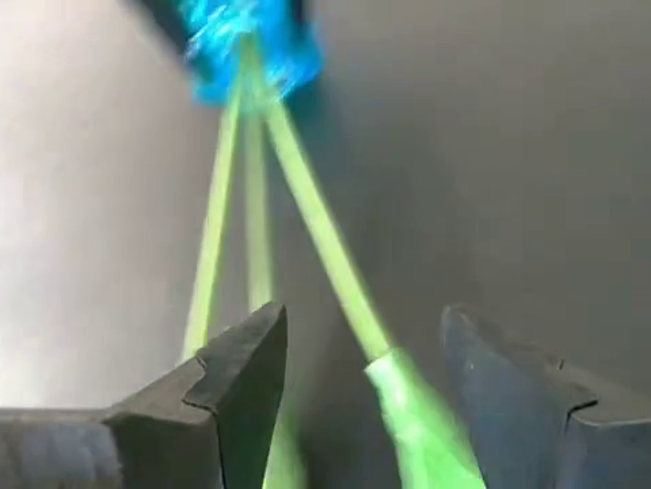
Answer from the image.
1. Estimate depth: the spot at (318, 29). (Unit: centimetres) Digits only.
26.2
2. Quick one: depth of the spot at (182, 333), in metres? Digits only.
0.202
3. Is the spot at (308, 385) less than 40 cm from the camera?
yes
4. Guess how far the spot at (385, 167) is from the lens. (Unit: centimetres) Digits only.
21.1
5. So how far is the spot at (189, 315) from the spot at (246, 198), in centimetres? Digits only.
6.3
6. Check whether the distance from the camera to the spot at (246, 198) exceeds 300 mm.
no
